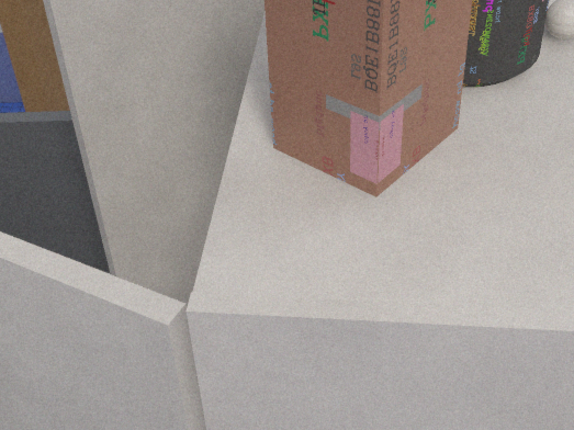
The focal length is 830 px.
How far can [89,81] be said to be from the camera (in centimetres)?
65.5

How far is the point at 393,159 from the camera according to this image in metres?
0.403

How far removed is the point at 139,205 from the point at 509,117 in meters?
0.400

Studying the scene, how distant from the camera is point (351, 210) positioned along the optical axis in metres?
0.400

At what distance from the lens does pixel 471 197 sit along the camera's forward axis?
0.404 meters

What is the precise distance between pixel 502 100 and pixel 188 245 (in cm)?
43.1

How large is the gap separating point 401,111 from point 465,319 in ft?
0.340

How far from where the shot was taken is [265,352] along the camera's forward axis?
1.201ft

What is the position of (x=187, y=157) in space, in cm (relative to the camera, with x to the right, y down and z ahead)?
(-9.2, -5.3, 76.6)

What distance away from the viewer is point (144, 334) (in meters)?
0.364

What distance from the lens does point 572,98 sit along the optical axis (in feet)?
1.527

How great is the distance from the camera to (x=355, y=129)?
15.37 inches

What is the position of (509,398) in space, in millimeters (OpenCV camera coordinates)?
(98, 81, 369)

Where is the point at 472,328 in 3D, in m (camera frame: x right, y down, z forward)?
(0.076, 0.046, 0.343)

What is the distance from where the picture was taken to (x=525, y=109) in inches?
18.08

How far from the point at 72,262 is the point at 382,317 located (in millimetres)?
144
